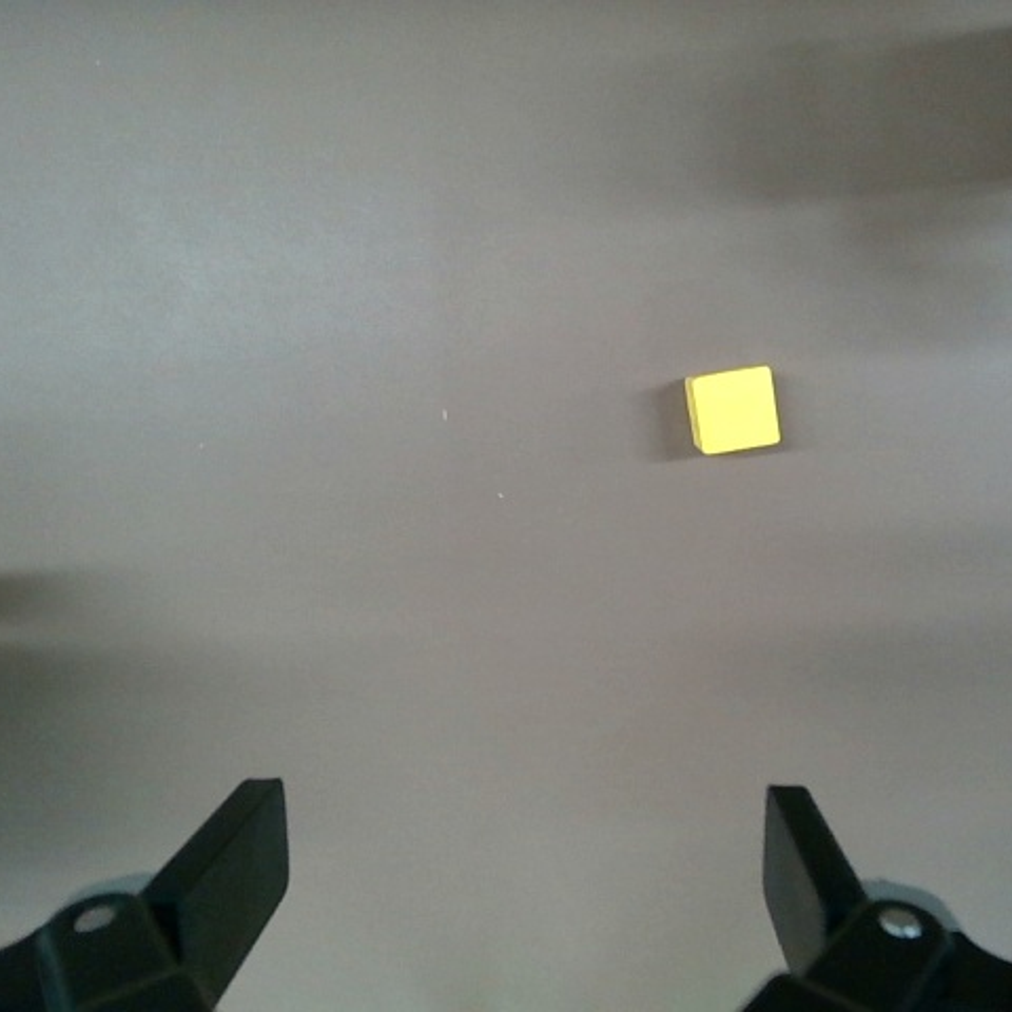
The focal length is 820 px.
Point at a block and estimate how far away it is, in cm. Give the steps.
Position in the image: (732, 407)
Edge pixels: (690, 418), (776, 404)
Span in the image = √((776 - 690)² + (418 - 404)²) = 87 px
Physical span ≈ 5.4 cm
Depth = focal length · physical span / span in the image = 820 · 5.4 / 87 = 50.9 cm
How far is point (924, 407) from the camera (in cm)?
56.1
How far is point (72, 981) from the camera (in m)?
0.10
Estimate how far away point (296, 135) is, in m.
0.54
